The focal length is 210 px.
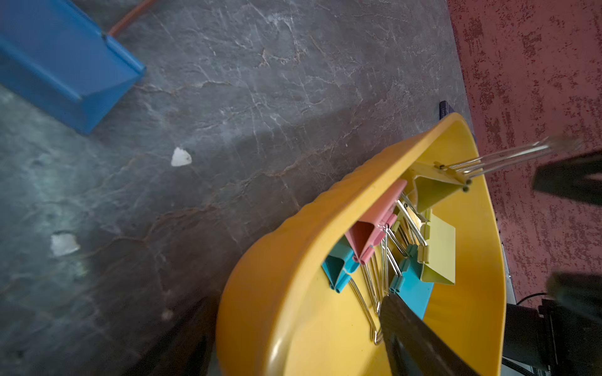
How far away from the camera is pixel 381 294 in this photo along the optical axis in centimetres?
17.2

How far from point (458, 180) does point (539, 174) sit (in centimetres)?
3.8

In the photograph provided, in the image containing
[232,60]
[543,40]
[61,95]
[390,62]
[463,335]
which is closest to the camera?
[61,95]

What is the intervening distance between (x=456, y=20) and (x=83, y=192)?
68.8 centimetres

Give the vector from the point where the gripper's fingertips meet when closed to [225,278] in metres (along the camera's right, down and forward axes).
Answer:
(-0.037, -0.008, 0.010)

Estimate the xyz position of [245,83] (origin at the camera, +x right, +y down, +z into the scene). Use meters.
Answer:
(-0.032, -0.057, 0.126)

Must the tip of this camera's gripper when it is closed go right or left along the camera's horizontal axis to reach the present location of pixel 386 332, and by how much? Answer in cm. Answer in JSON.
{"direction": "right", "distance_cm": 3.7}

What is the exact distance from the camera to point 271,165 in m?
0.13

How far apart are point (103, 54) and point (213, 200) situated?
0.07m

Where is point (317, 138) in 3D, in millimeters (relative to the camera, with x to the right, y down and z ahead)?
(14, -34, 159)

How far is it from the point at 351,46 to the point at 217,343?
0.23 m

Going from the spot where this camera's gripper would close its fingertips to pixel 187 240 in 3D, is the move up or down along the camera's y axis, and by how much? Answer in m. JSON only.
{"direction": "up", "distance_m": 0.027}

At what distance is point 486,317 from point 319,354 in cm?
15.2

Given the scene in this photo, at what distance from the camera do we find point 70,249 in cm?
7.3

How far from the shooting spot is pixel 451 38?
1.486 ft

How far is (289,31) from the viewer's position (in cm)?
15.4

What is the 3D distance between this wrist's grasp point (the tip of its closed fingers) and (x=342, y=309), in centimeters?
6.5

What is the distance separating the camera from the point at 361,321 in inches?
6.18

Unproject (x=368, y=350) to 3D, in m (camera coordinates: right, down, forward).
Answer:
(0.052, 0.115, 0.158)

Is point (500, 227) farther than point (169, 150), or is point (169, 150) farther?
point (500, 227)

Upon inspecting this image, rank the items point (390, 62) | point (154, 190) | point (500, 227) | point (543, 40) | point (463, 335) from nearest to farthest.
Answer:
point (154, 190) < point (463, 335) < point (390, 62) < point (543, 40) < point (500, 227)

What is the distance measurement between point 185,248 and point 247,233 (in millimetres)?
30

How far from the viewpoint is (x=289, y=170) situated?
0.14m

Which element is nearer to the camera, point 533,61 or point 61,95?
point 61,95

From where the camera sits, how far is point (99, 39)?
0.252ft

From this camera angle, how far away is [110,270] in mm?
79

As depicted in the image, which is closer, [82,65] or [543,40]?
[82,65]
